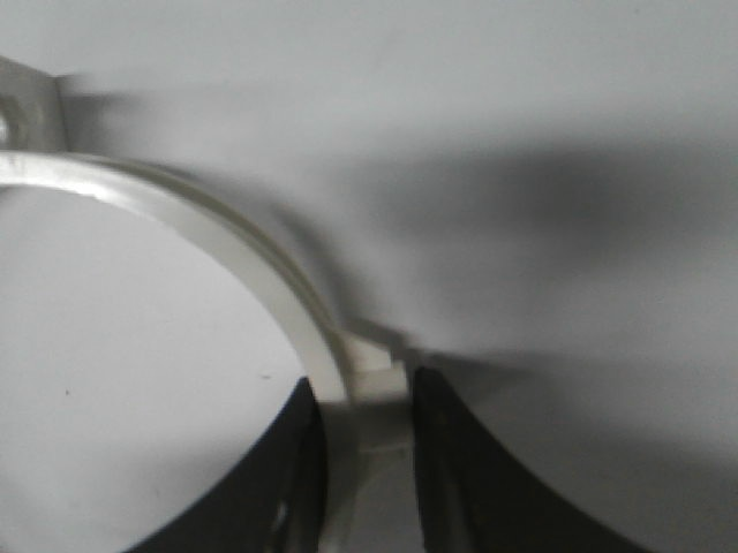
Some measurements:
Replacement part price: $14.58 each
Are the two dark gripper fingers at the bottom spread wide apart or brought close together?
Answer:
They are brought close together, on either side of part of the pale round object.
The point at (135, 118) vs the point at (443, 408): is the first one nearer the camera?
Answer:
no
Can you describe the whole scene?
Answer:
A pale round object with a raised rim fills the left side, with small blocky projections on its outer edge. Two dark gripper fingers reach in from the bottom near one of these projections. The background is a plain, blurry grey surface with soft shadows.
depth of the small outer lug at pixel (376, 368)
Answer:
Its depth is about 109 millimetres.
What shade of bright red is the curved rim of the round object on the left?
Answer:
It isn't red; the rim is whitish.
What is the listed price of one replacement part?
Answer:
One replacement part is listed at $14.58.
